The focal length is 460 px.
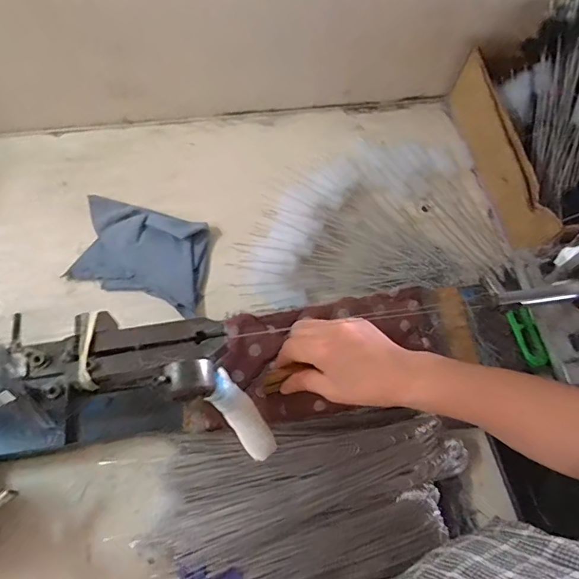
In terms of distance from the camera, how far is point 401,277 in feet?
1.792

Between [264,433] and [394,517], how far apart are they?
0.151 meters

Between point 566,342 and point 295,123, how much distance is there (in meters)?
0.433

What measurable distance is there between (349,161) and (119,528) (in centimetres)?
48.9

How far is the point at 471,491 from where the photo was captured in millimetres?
461

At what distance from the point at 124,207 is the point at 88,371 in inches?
11.49

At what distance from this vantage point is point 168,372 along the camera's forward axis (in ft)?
1.099

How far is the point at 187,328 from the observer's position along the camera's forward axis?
1.150 feet

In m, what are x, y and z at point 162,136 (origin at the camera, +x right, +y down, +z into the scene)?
(-0.173, -0.208, 0.626)

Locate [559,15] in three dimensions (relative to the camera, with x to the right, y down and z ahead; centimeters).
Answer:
(32.8, -33.3, 56.0)

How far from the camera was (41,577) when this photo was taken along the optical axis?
423 millimetres

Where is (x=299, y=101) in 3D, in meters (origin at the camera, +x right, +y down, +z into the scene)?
(0.014, -0.269, 0.658)

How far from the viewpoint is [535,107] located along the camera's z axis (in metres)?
0.587

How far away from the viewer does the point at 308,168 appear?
1.902 ft

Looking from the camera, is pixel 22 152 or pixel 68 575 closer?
pixel 68 575

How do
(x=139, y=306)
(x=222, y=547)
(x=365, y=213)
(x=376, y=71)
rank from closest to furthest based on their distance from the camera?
(x=222, y=547) → (x=139, y=306) → (x=365, y=213) → (x=376, y=71)

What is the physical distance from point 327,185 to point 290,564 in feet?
1.349

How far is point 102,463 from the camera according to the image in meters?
0.452

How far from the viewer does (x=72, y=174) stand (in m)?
0.592

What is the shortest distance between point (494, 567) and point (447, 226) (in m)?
0.406

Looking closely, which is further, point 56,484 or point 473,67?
point 473,67

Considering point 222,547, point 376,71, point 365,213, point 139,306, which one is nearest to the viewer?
point 222,547

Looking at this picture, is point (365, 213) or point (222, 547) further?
point (365, 213)
